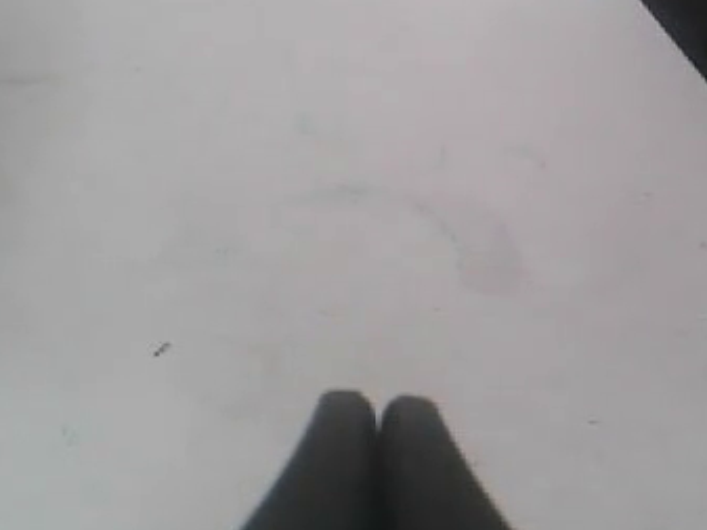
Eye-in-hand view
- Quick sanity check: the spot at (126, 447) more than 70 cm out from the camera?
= nope
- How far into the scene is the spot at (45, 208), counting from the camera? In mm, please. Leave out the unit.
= 391
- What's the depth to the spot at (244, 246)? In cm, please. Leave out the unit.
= 37.5
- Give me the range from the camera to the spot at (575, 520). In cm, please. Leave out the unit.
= 28.7
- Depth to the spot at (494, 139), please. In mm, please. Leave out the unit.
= 429
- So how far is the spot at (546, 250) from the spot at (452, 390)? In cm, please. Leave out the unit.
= 7.8
